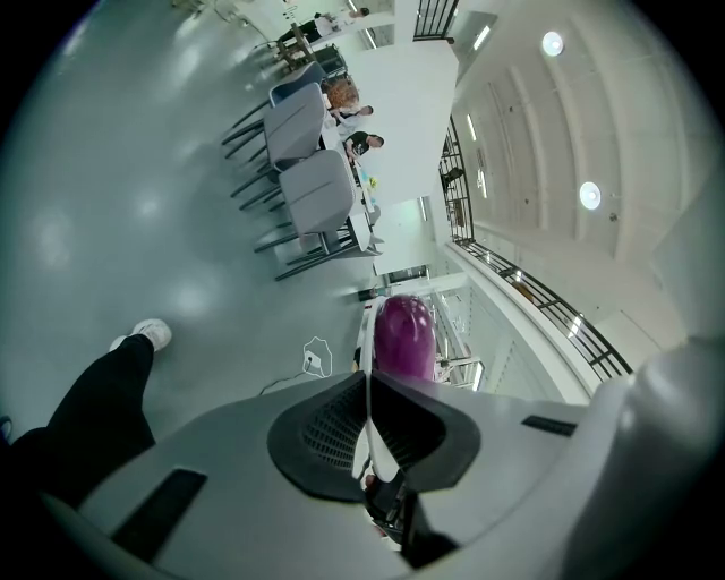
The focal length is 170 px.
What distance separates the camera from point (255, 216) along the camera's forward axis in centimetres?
118.1

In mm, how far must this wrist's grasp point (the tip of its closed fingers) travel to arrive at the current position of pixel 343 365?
2366

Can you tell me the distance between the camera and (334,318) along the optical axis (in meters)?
2.295

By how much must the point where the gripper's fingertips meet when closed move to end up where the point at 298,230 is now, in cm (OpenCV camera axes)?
(-40.5, -40.1, 84.6)

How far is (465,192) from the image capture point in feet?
16.637

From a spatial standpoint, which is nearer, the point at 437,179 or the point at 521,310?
the point at 521,310

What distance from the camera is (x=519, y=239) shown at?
4844 mm

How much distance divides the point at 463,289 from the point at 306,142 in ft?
15.352

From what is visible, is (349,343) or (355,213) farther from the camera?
(349,343)

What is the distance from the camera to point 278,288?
52.45 inches

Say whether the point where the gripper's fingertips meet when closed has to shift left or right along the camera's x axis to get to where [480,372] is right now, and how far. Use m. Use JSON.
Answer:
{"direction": "right", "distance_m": 2.514}

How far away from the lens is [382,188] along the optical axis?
12.109 feet

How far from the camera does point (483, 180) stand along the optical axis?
6.161m

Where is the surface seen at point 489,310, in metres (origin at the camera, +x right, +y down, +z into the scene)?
(2.422, 0.433, 2.892)

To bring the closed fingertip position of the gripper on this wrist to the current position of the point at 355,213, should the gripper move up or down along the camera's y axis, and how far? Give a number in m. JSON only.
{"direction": "up", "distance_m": 0.604}

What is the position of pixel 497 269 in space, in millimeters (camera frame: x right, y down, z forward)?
(3778, -562, 4162)

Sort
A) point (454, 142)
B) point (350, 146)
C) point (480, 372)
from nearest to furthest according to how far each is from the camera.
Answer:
point (350, 146)
point (480, 372)
point (454, 142)

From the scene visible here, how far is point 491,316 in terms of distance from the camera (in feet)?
9.769

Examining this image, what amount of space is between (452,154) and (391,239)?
3.808 metres

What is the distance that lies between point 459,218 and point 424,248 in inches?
74.34

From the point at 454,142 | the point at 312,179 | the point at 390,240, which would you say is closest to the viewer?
the point at 312,179

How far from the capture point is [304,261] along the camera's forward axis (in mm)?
1691

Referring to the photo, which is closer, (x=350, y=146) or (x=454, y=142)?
(x=350, y=146)

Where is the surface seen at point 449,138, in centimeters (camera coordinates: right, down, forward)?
(273.7, -490.0, 418.8)

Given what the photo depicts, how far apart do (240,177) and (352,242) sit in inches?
41.81

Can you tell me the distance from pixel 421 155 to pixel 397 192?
104.5 centimetres

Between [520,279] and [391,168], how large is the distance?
4275 mm
